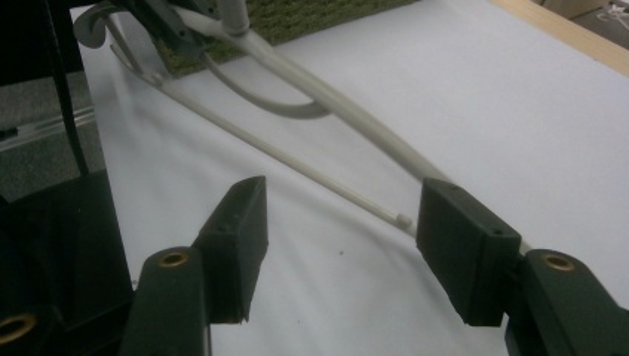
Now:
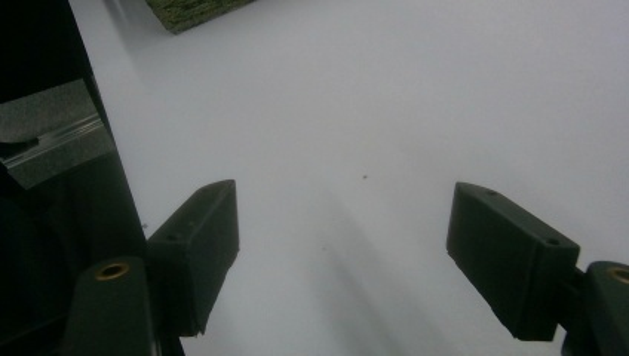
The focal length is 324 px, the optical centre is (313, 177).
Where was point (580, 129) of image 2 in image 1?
[532, 223]
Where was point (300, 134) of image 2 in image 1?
[287, 200]
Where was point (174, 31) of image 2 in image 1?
[176, 75]
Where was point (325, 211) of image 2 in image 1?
[303, 282]
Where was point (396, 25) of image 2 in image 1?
[385, 96]
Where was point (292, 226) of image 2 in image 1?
[273, 294]
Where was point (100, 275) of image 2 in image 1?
on the gripper
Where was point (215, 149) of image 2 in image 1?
[207, 207]
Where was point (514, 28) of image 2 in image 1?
[488, 113]
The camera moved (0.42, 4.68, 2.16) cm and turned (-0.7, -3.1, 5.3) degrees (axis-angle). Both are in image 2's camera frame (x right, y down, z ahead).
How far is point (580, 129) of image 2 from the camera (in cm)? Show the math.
Match in image 1: (532, 223)
Lens distortion: small
Without the rotation = (532, 223) rotated by (0.7, 3.1, -5.3) degrees = (562, 199)
Disparity in y = 199 - 129 = 70 px
Pixels from centre = 199 - 177 = 22 px
Depth = (focal length * move down - pixels from centre * move ahead) / disparity = (324 * 4.68 - 22 * 2.16) / 70 = (1516.32 - 47.52) / 70 = 1468.8 / 70 = 21.0 cm
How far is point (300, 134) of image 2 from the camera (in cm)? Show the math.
Match in image 1: (287, 200)
Lens distortion: small
Without the rotation = (287, 200) rotated by (0.7, 3.1, -5.3) degrees = (307, 197)
Disparity in y = 197 - 134 = 63 px
Pixels from centre = 197 - 177 = 20 px
Depth = (focal length * move down - pixels from centre * move ahead) / disparity = (324 * 4.68 - 20 * 2.16) / 63 = (1516.32 - 43.2) / 63 = 1473.12 / 63 = 23.4 cm
